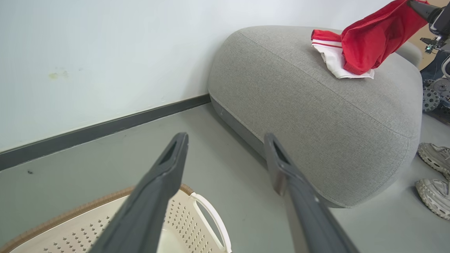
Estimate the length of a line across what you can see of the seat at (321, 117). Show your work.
Real size ≈ 53.6 cm
Edges: (207, 82), (417, 147)
Size in pixels = √((417 − 207)² + (147 − 82)²) = 220 px
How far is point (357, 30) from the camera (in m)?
0.396
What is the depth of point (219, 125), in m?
0.687
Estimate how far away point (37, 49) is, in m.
0.309
